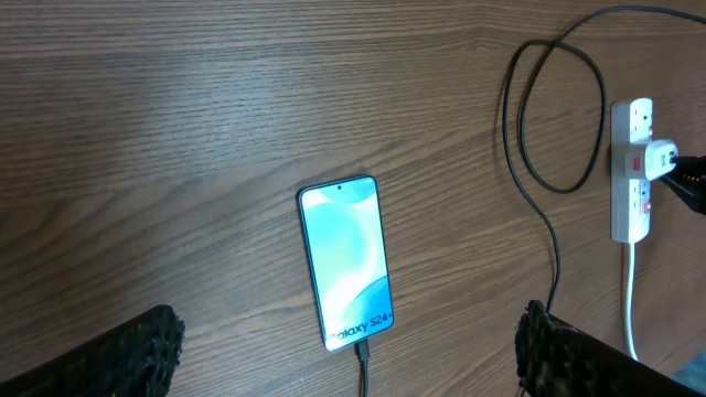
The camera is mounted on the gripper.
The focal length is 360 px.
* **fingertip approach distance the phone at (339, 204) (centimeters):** 21.2
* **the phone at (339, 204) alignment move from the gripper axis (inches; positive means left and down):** (0.5, 2.8)
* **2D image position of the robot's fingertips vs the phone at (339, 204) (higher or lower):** lower
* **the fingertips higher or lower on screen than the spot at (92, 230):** lower
